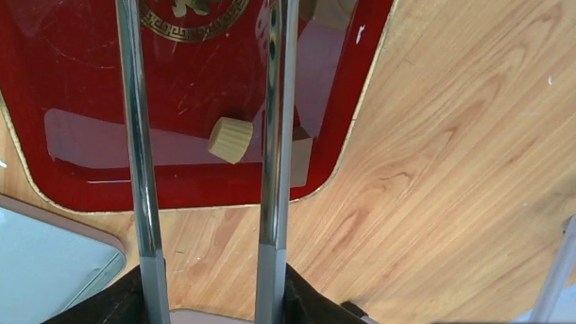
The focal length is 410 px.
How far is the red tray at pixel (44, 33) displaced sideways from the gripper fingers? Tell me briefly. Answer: Around 0.075 metres to the left.
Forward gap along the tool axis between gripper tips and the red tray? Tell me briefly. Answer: About 0.088 metres, forward only.
